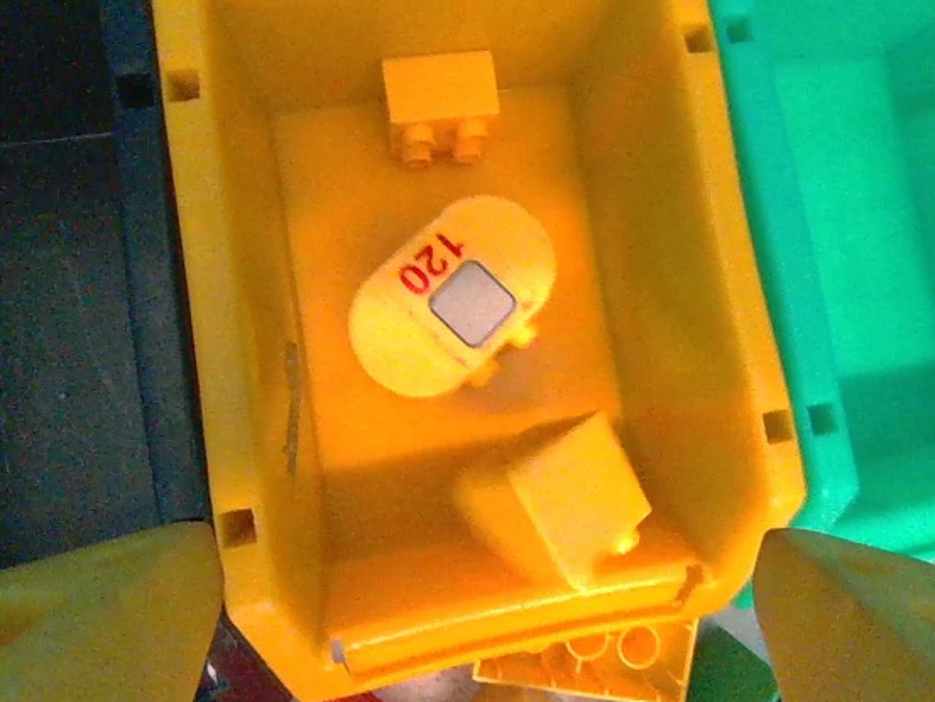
How should I move, left or right, to get my gripper in line with the yellow-orange plastic bin located at x=240, y=254? -> Left.
Quick check: fingertips to the green bin located at x=883, y=170, along the approach axis, how far? -> 16.8 cm.
Is the small yellow brick located at x=438, y=98 further left than the gripper is? -> Yes.
Are my finger tips less than 40 cm off from the black bin located at x=38, y=254? -> Yes.
To center the gripper on the green bin located at x=883, y=170, go left or right? -> Right.
Quick check: fingertips to the yellow-orange plastic bin located at x=240, y=254, along the approach axis, how far? -> 6.1 cm.
The yellow-orange plastic bin located at x=240, y=254 - up or down from the gripper's centerline in the wrist image? -> Up.
Would the hand remain short of the small yellow brick located at x=438, y=98 following a 5 cm forward move along its axis? -> Yes.
